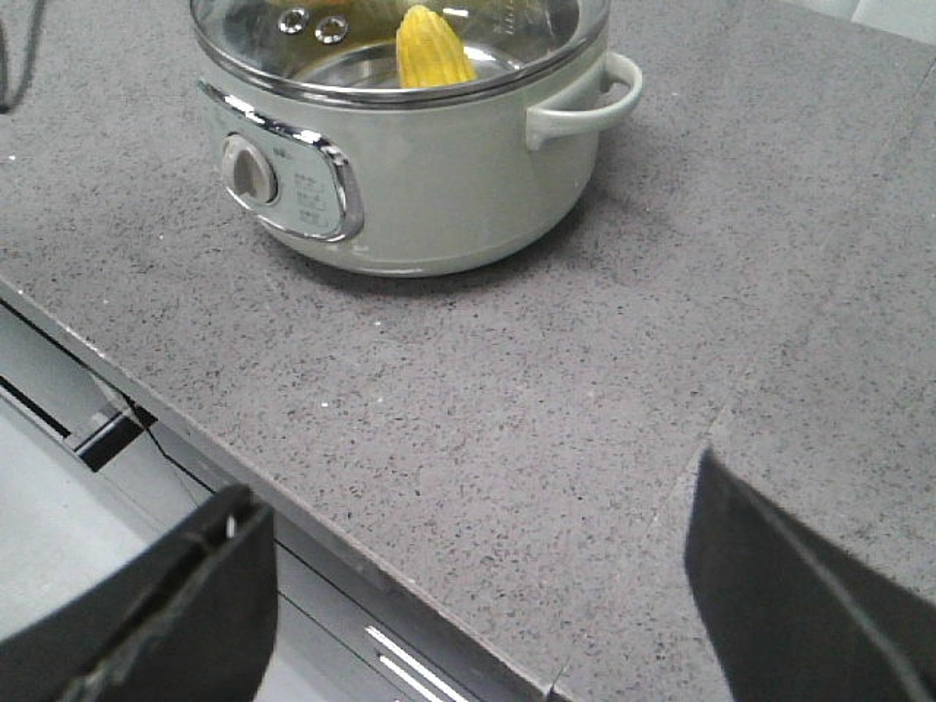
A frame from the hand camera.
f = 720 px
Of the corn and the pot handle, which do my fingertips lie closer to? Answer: Of the pot handle and the corn, the fingertips are closer to the pot handle.
